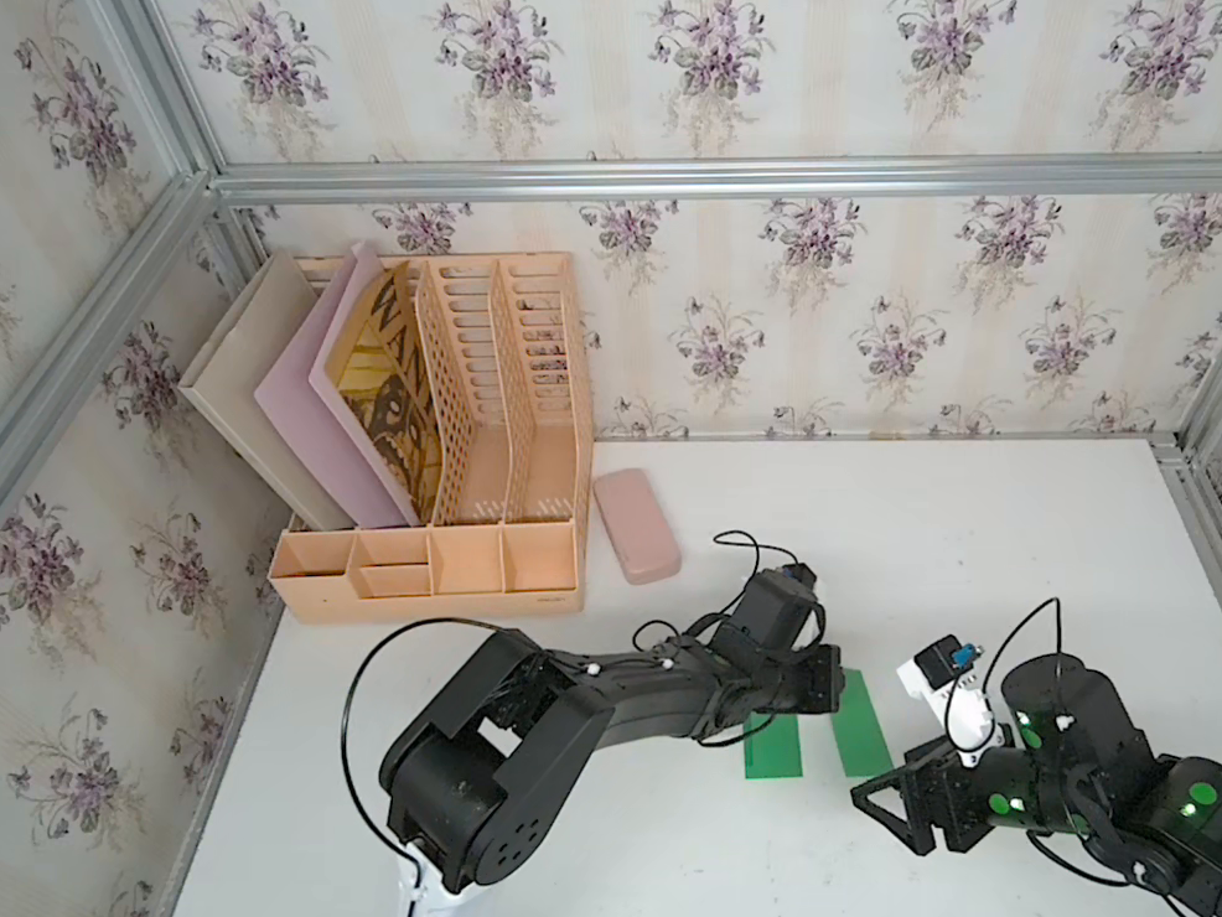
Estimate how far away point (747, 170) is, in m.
0.964
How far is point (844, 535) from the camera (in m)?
1.126
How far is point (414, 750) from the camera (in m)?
0.537
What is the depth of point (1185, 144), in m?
0.968
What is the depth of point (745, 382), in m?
1.214
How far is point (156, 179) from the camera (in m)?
0.905
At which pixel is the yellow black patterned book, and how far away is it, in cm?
(381, 368), 100.0 cm
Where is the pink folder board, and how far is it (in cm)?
(300, 381), 86.9 cm
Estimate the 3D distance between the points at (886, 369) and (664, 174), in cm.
39.8
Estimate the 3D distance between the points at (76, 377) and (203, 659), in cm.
35.1
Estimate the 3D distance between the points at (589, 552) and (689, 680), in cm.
46.7
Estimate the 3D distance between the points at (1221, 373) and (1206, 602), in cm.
31.6
